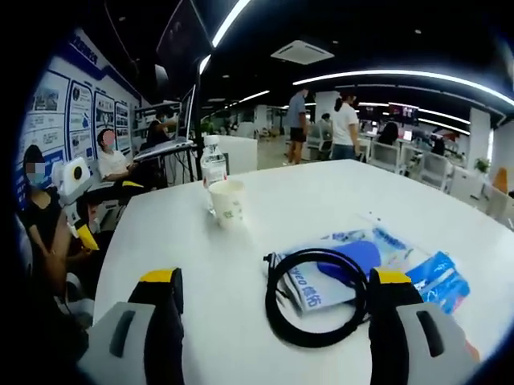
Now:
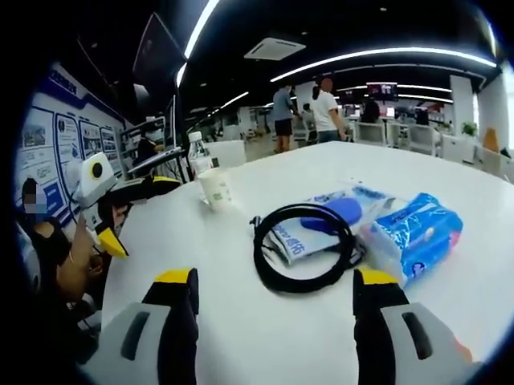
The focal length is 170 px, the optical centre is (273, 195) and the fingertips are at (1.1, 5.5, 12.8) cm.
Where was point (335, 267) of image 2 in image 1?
[350, 323]
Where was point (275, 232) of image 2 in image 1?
[290, 275]
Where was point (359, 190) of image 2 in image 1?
[379, 233]
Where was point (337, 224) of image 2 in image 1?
[355, 276]
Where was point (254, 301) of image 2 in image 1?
[264, 350]
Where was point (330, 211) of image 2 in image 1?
[350, 260]
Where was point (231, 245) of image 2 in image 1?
[239, 275]
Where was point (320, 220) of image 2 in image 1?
[337, 267]
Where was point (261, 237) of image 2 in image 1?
[276, 280]
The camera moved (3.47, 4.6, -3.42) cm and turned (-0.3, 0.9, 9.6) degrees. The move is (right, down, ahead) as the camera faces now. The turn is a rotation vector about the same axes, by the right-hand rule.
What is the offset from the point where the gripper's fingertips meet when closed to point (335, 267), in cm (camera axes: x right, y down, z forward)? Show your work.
In image 1: (350, 323)
Lens distortion: too large to triangulate
Depth ~ 17.0 cm
Right of the camera ~ 7.0 cm
Down from the camera ~ 8.1 cm
Offset = (right, down, depth) - fingertips = (7.0, 8.1, 17.0) - (1.1, 5.5, 12.8) = (5.9, 2.6, 4.2) cm
Between the fingers? no
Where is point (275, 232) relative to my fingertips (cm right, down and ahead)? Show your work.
In image 1: (290, 275)
Lens distortion: too large to triangulate
Depth ~ 23.8 cm
Right of the camera = (x - centre x) * depth / focal length = (275 - 273) * 23.8 / 170 = 0.3 cm
Down from the camera = (y - centre y) * depth / focal length = (232 - 195) * 23.8 / 170 = 5.2 cm
Offset = (right, down, depth) - fingertips = (0.3, 5.2, 23.8) - (1.1, 5.5, 12.8) = (-0.8, -0.3, 11.0) cm
Between the fingers? no
